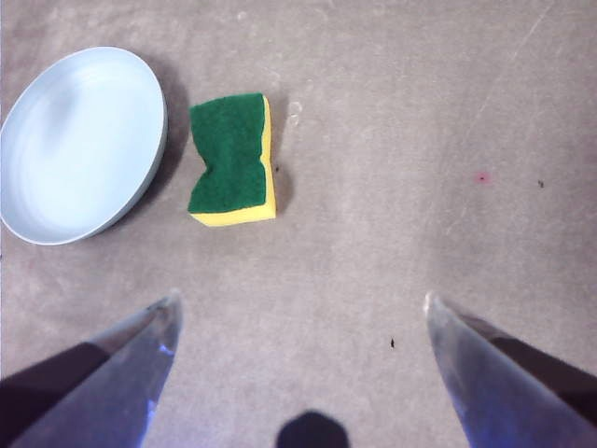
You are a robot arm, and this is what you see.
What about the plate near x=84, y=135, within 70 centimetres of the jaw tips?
yes

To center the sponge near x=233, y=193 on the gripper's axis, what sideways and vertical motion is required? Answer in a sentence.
Shift 5.4 centimetres to the left and 2.2 centimetres down.

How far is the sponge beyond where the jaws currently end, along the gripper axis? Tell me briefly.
Close to 18.8 centimetres.

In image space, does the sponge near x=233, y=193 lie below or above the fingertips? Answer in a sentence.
The sponge near x=233, y=193 appears above the fingertips in the photo.

